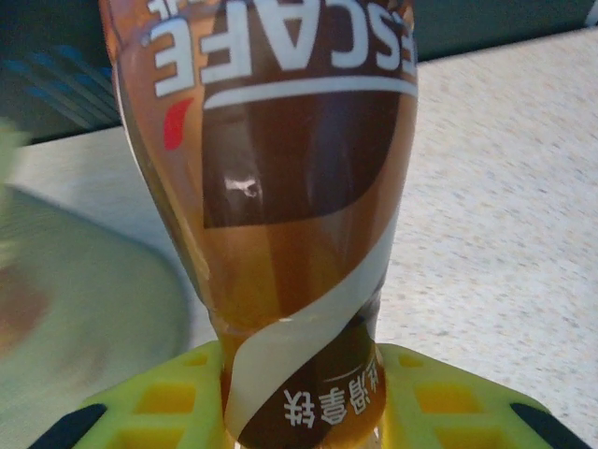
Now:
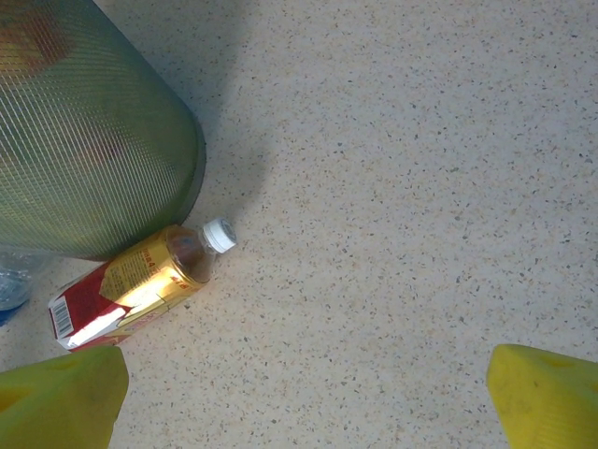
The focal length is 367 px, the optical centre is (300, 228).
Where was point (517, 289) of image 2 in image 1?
out of view
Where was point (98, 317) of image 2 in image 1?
out of view
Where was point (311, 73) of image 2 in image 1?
hidden
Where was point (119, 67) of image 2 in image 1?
[97, 289]
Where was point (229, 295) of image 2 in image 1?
out of view
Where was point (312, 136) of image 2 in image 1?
hidden
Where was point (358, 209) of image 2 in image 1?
hidden
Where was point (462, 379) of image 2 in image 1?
out of view
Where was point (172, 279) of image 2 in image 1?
out of view
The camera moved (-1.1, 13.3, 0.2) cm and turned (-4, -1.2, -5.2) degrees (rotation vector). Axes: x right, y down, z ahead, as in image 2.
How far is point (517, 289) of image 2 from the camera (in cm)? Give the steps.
Match in image 1: out of view, so can't triangulate
Depth by eye ≈ 28.6 cm
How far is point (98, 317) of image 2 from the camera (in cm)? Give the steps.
Match in image 1: out of view, so can't triangulate
Depth by eye ≈ 31.7 cm
